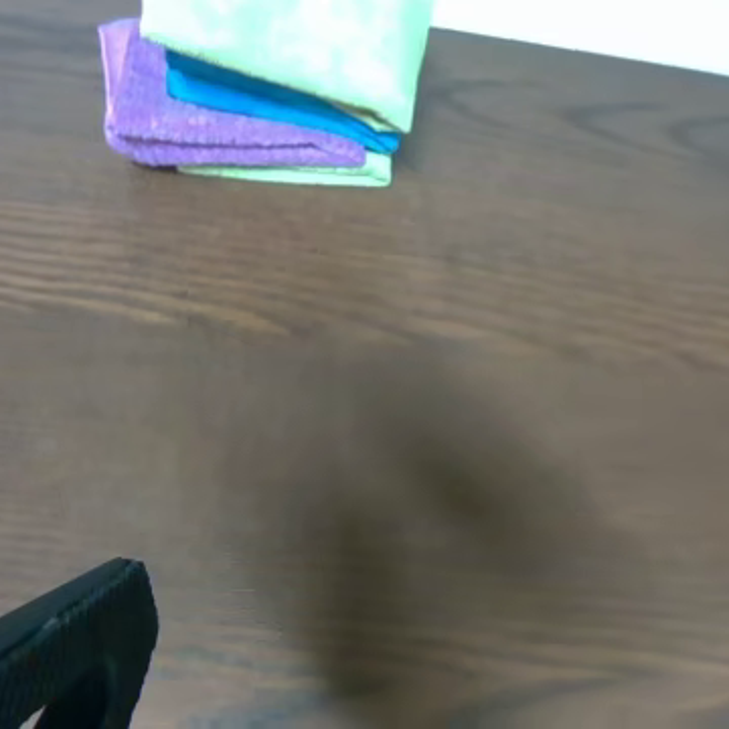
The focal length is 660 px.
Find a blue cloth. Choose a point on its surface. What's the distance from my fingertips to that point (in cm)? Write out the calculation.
Where the fingertips would meet: at (443, 598), depth ≈ 9.5 cm
Blue cloth: at (205, 84), depth ≈ 38.0 cm
Ahead = object depth - fingertip depth = 38.0 - 9.5 = 28.5 cm
Right of the fingertips ≈ -14.1 cm
Down from the fingertips ≈ -19.7 cm
Total distance = sqrt(ahead^2 + right^2 + down^2) = sqrt(28.5^2 + (-14.1)^2 + (-19.7)^2) = 37.4 cm
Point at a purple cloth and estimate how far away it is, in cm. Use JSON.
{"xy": [169, 132], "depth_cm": 38.0}
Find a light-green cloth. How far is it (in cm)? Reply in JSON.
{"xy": [335, 49], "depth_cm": 37.1}
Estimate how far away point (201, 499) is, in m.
0.32
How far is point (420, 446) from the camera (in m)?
0.35
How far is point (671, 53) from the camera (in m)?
0.64
